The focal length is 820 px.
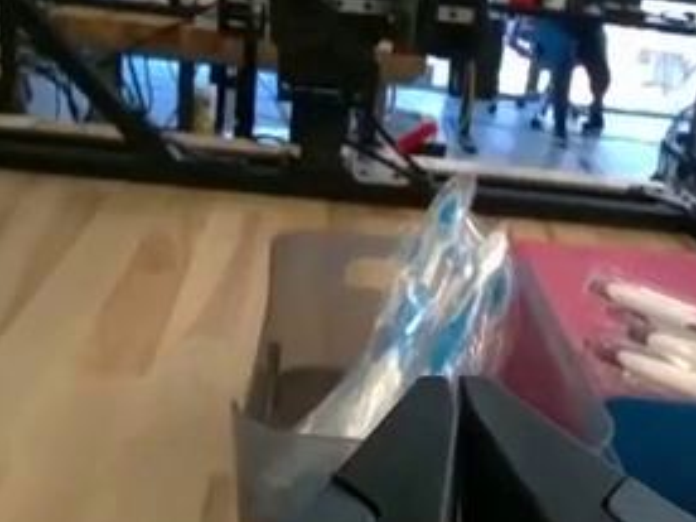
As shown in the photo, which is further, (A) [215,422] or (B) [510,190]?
(B) [510,190]

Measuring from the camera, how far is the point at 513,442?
0.08m

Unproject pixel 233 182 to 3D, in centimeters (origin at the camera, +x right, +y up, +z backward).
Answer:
(-10.2, 7.0, -75.2)

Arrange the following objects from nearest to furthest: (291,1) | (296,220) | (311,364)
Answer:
1. (311,364)
2. (291,1)
3. (296,220)

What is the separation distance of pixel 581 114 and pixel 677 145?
61.7cm

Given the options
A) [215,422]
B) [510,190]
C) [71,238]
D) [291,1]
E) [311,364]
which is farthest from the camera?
[510,190]

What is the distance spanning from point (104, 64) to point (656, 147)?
10.404ft

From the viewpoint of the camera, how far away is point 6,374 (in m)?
0.44

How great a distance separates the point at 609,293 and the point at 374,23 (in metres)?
0.24

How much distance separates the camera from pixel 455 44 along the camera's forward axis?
586 millimetres

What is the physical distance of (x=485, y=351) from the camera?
0.39m

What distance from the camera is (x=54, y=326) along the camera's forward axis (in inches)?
19.27

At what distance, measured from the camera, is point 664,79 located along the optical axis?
4.13 meters

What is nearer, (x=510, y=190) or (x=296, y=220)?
(x=296, y=220)

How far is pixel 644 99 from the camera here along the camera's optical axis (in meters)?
4.17

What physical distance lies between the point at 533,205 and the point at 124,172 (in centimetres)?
37.5

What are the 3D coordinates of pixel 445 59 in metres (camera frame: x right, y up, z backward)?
(0.070, 0.144, -0.587)

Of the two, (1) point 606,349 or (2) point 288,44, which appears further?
(2) point 288,44

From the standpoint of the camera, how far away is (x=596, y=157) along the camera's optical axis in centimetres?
381.1

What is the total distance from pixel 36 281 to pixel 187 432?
0.20 metres

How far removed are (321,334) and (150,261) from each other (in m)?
0.18

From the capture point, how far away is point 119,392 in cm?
43.2

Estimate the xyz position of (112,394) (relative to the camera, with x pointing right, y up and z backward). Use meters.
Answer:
(-0.121, -0.069, -0.429)
